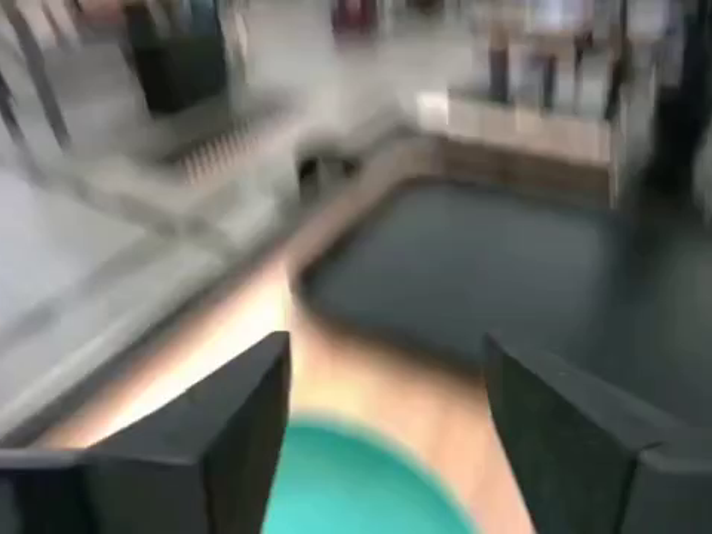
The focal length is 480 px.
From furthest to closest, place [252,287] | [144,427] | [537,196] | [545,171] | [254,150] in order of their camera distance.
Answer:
[254,150], [545,171], [537,196], [252,287], [144,427]

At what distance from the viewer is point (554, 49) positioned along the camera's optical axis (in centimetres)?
151.0

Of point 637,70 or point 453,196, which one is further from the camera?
point 453,196

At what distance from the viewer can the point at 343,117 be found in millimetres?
3422

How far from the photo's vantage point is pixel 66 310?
179.7cm

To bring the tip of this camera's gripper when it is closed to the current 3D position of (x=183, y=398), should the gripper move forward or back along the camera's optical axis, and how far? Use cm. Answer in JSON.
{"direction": "back", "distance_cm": 3.9}

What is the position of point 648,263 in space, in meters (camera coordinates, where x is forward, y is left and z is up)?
(0.499, -0.303, 0.004)

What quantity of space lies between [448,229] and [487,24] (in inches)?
52.72

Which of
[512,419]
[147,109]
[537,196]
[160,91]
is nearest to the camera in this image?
[512,419]

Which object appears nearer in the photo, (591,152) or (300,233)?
(300,233)

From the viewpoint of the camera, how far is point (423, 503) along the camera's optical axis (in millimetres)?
282

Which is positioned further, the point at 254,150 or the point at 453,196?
the point at 254,150

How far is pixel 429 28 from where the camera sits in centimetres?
554.5

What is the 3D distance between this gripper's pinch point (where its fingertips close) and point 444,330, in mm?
326

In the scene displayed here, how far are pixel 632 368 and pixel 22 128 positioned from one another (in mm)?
4129

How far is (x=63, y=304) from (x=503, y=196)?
180.9 centimetres

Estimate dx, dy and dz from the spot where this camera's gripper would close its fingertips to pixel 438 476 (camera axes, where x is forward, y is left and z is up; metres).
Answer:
(0.208, -0.046, -0.120)

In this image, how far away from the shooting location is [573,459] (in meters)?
0.072

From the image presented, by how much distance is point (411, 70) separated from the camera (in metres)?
4.255

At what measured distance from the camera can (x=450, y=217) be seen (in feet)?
1.913

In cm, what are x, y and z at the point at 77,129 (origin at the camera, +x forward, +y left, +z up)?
(334.0, 196.3, 96.8)

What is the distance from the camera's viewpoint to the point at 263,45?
515.1 cm

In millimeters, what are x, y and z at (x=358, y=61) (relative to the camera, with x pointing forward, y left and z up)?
(4540, -19, 1939)

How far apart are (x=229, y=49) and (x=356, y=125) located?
1.908 m

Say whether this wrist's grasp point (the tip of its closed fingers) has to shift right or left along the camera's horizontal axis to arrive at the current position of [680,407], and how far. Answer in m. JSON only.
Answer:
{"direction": "right", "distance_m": 0.231}

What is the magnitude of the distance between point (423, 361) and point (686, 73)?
1.237 feet

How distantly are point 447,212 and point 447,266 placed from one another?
0.363 ft
